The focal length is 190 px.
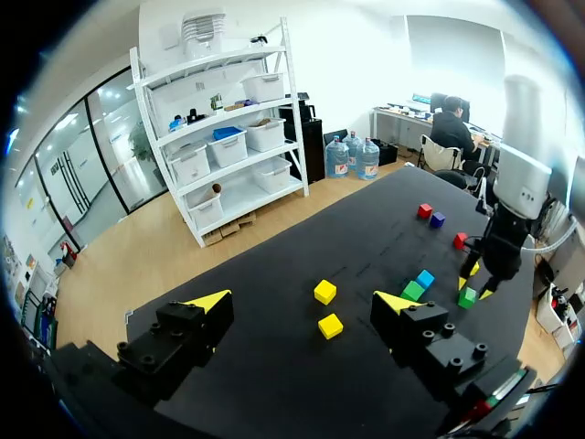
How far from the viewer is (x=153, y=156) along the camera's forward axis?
222.6cm

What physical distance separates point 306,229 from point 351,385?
14.78 inches

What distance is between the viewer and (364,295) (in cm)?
33.7

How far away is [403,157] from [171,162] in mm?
2688

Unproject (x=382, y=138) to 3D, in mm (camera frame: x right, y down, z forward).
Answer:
(1231, -1288, 2530)

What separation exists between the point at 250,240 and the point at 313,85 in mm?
1773

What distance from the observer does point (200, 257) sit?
1.41 m

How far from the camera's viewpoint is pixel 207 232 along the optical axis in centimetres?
154.7

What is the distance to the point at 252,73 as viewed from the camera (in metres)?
1.35

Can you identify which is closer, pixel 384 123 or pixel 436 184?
pixel 436 184

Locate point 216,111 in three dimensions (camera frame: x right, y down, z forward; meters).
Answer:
(-0.622, -0.822, 1.134)

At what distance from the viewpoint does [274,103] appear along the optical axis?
4.027 feet

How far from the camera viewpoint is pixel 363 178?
204.8cm

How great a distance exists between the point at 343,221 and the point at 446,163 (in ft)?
5.09

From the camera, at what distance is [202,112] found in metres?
1.32

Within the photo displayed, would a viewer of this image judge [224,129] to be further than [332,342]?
Yes

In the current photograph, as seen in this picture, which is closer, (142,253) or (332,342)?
(332,342)

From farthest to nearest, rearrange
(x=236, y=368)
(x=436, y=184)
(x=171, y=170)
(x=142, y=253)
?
1. (x=142, y=253)
2. (x=171, y=170)
3. (x=436, y=184)
4. (x=236, y=368)

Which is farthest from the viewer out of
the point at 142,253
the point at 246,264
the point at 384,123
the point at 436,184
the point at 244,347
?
the point at 384,123

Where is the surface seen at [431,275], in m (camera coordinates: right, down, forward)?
(0.286, 0.114, 0.340)

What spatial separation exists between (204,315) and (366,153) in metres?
2.04

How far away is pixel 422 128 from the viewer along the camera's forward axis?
2.12 m

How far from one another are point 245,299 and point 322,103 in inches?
87.02
